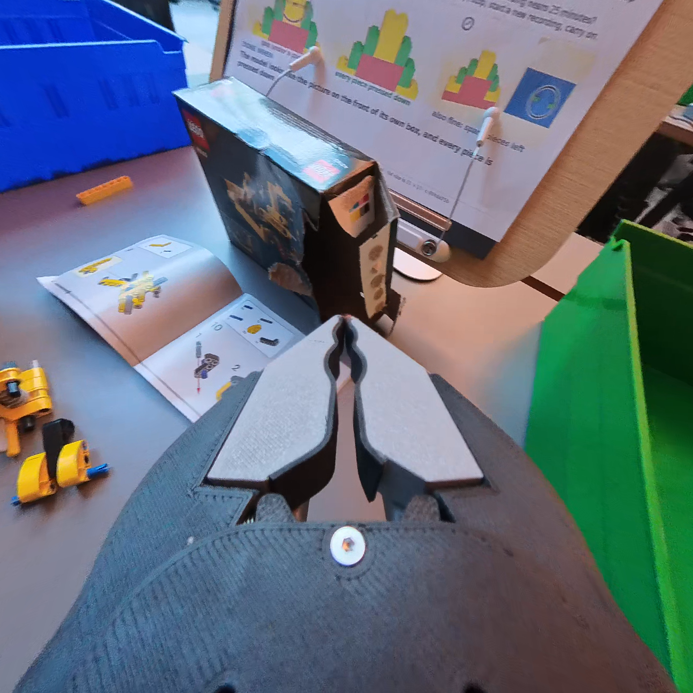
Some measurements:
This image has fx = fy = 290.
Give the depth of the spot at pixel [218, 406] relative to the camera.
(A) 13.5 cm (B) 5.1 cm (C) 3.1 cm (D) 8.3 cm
(D) 8.3 cm
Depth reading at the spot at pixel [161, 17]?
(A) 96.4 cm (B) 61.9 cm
(A) 96.4 cm
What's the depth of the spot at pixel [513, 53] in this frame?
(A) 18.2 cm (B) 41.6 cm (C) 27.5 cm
(A) 18.2 cm
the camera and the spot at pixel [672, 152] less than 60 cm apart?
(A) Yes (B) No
(B) No
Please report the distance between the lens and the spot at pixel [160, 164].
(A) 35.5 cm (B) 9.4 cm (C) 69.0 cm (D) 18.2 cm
(A) 35.5 cm
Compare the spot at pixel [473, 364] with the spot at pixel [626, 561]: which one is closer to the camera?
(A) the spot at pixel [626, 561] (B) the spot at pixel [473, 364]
(A) the spot at pixel [626, 561]
